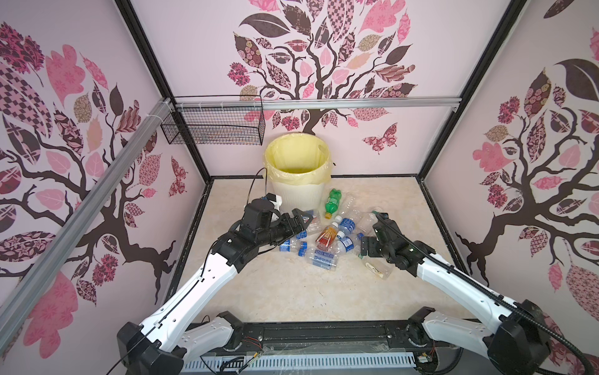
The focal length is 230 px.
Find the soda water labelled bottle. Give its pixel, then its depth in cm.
(323, 259), 87.4 cm
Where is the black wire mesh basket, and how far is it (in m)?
(173, 137), 0.900 m
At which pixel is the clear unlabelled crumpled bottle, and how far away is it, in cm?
(349, 206), 105.2 cm
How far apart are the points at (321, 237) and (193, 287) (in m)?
0.572
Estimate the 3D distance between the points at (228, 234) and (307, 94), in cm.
68.4
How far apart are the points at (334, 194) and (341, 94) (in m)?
0.440
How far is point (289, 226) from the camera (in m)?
0.618
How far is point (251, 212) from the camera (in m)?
0.520
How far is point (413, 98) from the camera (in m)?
0.948
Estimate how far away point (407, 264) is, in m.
0.574
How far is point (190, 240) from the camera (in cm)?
104.4
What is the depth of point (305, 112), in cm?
100.2
